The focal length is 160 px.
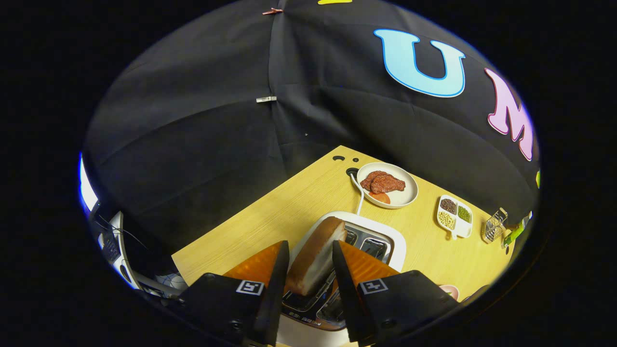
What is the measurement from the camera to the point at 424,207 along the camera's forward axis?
1.276 ft

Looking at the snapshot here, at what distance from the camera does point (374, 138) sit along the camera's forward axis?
599 millimetres

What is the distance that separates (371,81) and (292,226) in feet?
2.015

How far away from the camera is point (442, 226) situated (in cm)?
31.2

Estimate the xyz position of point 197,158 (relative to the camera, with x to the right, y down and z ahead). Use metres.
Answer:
(-0.459, -0.097, 0.506)

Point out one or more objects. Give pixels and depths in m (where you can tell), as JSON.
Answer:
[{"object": "bread slice", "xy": [318, 255]}, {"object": "toaster", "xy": [385, 241], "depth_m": 0.158}]

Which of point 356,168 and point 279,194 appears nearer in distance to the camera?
point 279,194

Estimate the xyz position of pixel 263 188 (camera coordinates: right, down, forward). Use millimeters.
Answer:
(-270, 55, 844)

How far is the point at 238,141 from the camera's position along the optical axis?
62.0 centimetres

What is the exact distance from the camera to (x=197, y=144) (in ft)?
1.576

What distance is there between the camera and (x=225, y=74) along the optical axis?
40.8 centimetres

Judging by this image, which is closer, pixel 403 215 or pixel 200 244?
pixel 200 244

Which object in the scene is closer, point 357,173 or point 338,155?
point 357,173

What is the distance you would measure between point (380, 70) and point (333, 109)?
30.2 centimetres

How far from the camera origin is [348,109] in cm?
59.1

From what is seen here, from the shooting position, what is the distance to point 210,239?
30.8cm

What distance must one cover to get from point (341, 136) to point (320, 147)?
14.0cm

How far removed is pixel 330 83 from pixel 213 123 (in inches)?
20.40
